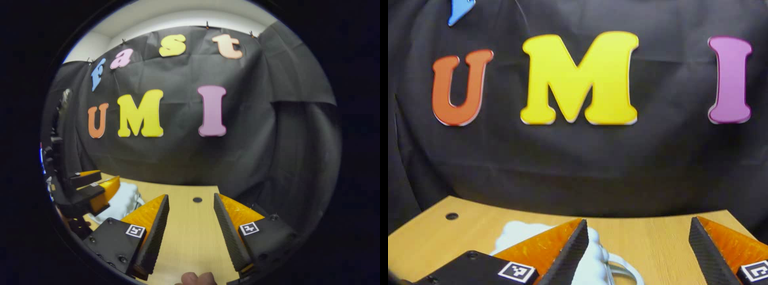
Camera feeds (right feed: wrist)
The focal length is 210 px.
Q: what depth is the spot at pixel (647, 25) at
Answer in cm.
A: Roughly 49.6 cm.
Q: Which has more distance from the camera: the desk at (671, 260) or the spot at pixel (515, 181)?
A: The farther one is the spot at pixel (515, 181).
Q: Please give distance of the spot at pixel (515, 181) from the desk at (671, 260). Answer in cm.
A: Estimated: 54.4 cm.
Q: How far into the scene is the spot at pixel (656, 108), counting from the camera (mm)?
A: The depth is 540 mm.
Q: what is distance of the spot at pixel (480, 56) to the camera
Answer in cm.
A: The depth is 60.6 cm.
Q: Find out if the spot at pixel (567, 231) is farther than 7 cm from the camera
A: yes
